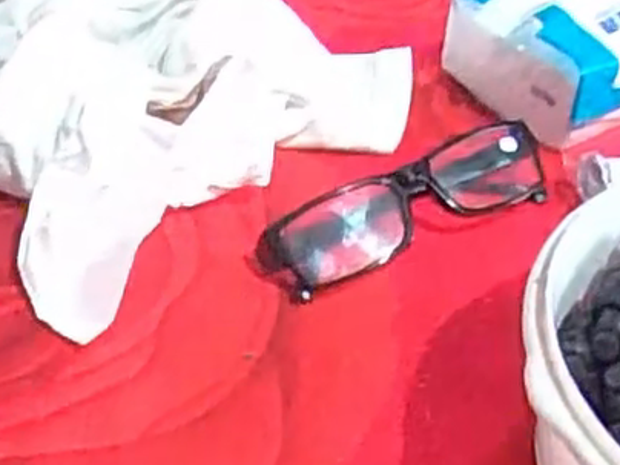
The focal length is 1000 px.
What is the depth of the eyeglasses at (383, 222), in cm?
43.1
